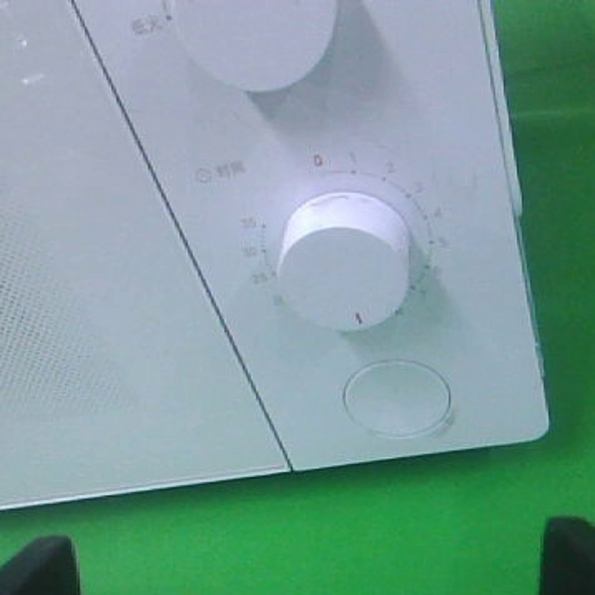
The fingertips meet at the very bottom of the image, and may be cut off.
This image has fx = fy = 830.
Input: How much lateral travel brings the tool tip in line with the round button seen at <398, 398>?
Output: 3.8 centimetres right
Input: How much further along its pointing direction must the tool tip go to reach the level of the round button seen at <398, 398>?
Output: 15.3 centimetres
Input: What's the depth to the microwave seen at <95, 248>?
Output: 25.1 centimetres
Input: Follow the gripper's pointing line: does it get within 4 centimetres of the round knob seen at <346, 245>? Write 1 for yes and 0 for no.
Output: 1
